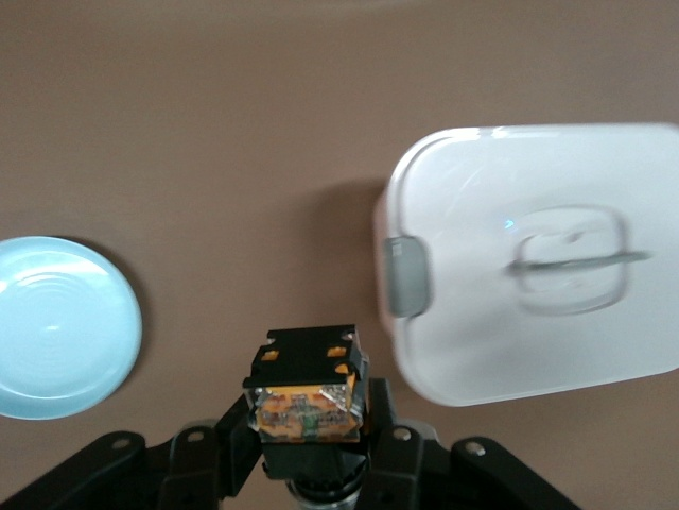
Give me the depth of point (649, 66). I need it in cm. 54.8 cm
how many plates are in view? Just one.
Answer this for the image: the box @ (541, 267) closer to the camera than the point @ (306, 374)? no
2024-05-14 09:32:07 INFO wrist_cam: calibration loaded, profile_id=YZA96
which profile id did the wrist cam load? YZA96
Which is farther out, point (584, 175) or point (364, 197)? point (364, 197)
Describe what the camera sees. A round light blue plate and a white-lidded container sit on a plain brown surface, with black gripper hardware at the bottom edge.
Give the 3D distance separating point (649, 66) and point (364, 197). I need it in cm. 43.4 cm
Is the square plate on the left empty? It's empty, but it's round, not square.
